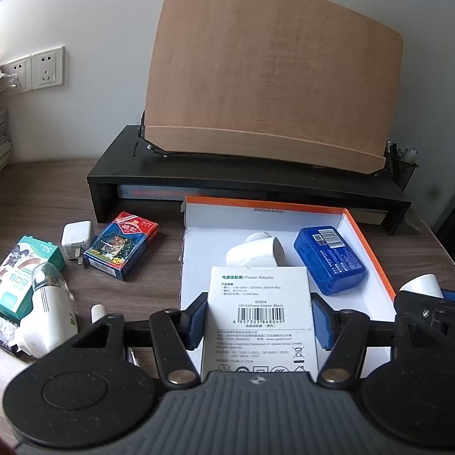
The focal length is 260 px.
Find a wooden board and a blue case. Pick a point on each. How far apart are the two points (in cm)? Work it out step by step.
Wooden board: pixel (308, 70), depth ≈ 31.8 cm
Blue case: pixel (334, 266), depth ≈ 29.6 cm
Offset in the image plane ≈ 27.8 cm
Depth offset = 31.8 - 29.6 = 2.2 cm
Total distance = sqrt(offset in the image plane^2 + depth offset^2) = sqrt(27.8^2 + 2.2^2) = 27.9 cm
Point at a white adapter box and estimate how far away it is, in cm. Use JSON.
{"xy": [260, 320], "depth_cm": 12.9}
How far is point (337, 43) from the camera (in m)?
0.30
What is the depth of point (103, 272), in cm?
26.5
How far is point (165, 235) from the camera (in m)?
0.33
